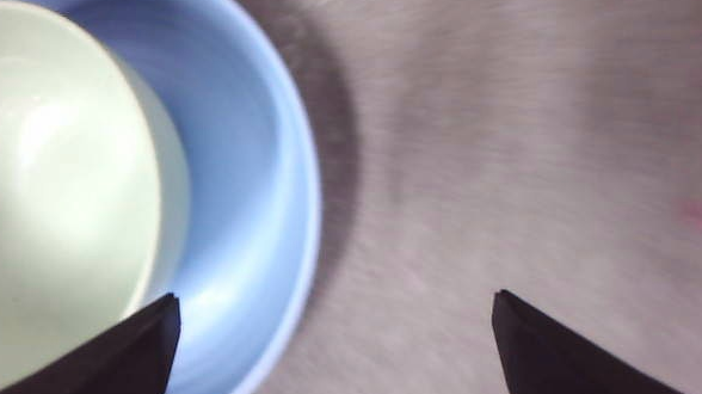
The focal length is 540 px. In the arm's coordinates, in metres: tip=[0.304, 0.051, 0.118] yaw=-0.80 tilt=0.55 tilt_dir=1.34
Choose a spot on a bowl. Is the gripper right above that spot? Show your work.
Bowl: pixel (68, 179)
Spot straight below the gripper: (409, 276)
Offset right in the image ≈ -0.151 m
Offset up in the image ≈ 0.038 m
Image right, in the arm's axes = (cos(yaw), sin(yaw)) = (cos(-0.80), sin(-0.80)) = (0.697, -0.717)
Image up, in the arm's axes = (-sin(yaw), cos(yaw)) = (0.717, 0.697)
Move = offset right × image right + offset up × image up = -0.151 × (0.697, -0.717) + 0.038 × (0.717, 0.697) = (-0.078, 0.135) m
Goal = tip + move = (0.304, 0.051) + (-0.078, 0.135) = (0.226, 0.186) m
Distance to move = √((-0.078)² + 0.135²) = 0.156 m
Lined up (within 0.02 m)? 0.156 ≥ 0.02, so no
